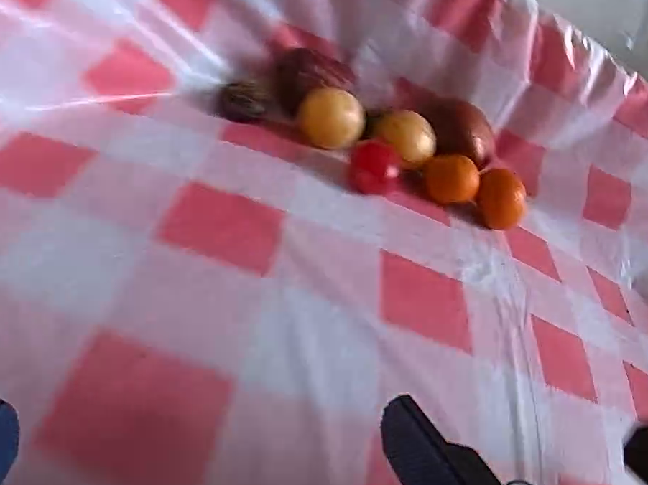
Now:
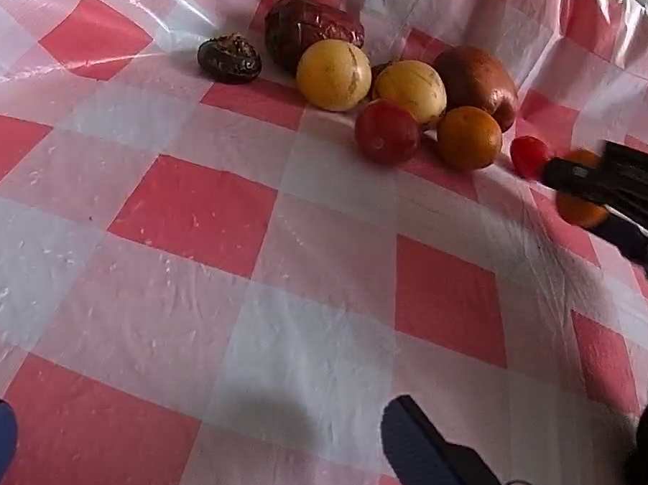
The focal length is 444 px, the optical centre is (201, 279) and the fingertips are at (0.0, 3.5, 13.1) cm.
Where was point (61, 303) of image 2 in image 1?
[114, 293]
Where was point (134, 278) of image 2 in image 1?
[172, 277]
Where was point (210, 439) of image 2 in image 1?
[234, 422]
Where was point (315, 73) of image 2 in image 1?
[315, 116]
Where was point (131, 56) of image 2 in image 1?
[157, 94]
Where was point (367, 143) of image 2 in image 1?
[360, 176]
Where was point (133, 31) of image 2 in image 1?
[160, 71]
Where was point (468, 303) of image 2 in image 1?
[443, 306]
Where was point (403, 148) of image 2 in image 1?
[389, 181]
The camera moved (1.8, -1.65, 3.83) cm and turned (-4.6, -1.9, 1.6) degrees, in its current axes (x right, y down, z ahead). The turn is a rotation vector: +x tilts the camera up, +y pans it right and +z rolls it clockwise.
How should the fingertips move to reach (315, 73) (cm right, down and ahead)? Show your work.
Match in image 1: (315, 116)
Lens distortion: too large to triangulate
Estimated depth ≈ 22.7 cm
Right of the camera ≈ 6.5 cm
Down from the camera ≈ -11.7 cm
Offset = (right, down, depth) - fingertips = (6.5, -11.7, 22.7) - (0.0, 3.5, 13.1) = (6.5, -15.2, 9.6) cm
Between the fingers? no
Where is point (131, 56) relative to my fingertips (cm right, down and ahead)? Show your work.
Match in image 1: (157, 94)
Lens distortion: too large to triangulate
Estimated depth ≈ 25.5 cm
Right of the camera ≈ -4.5 cm
Down from the camera ≈ -14.3 cm
Offset = (right, down, depth) - fingertips = (-4.5, -14.3, 25.5) - (0.0, 3.5, 13.1) = (-4.5, -17.8, 12.4) cm
Between the fingers? no
